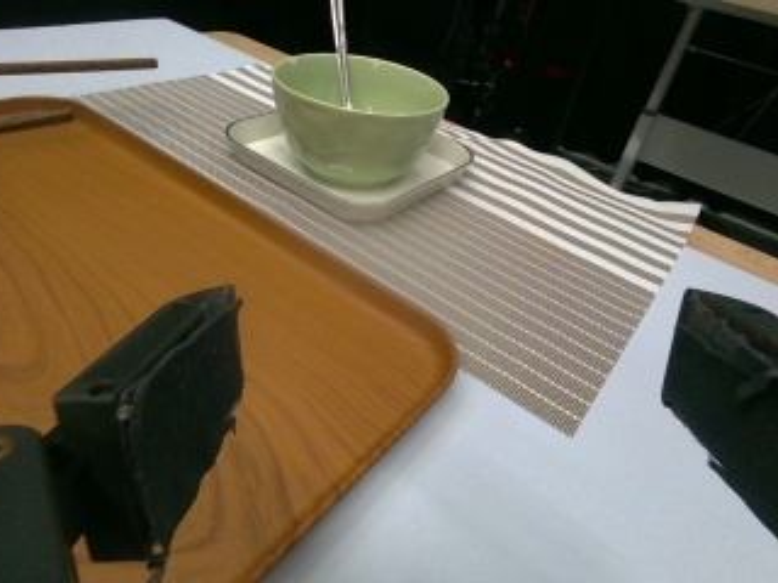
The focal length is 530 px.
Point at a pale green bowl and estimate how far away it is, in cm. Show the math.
Position in the image: (361, 144)
Opposite edges: (280, 120), (438, 120)
Span in the image = 438 - 280 = 158 px
Physical span: about 10.3 cm
Distance from the camera = focal length * physical span / span in the image = 530 * 10.3 / 158 = 34.6 cm
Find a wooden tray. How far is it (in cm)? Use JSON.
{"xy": [54, 227], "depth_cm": 28.3}
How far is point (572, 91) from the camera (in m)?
1.654
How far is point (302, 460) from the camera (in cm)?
20.0
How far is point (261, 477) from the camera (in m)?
0.191
